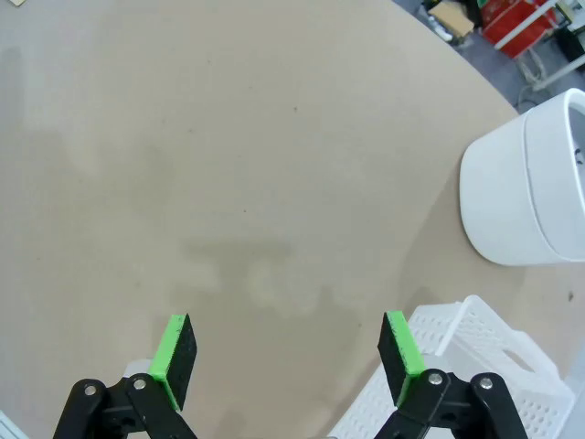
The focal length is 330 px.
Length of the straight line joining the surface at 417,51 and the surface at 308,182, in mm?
200mm
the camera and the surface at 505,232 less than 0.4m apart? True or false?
true
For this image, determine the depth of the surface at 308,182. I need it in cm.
26.0cm
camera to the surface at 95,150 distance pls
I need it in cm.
23.1cm
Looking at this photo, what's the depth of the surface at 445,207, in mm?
282mm
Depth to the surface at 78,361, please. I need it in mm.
207mm
